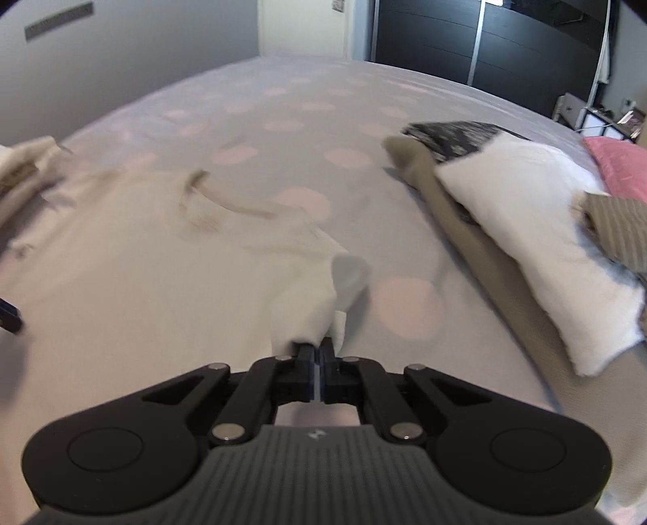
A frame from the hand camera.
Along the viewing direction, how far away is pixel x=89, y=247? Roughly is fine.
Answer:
30 centimeters
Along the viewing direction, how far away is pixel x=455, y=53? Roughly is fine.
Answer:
159 centimeters
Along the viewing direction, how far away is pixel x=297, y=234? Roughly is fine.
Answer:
33 centimeters
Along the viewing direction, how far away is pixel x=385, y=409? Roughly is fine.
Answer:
6 centimeters
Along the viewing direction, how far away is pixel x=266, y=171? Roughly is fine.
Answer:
42 centimeters
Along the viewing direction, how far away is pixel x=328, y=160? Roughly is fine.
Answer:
45 centimeters
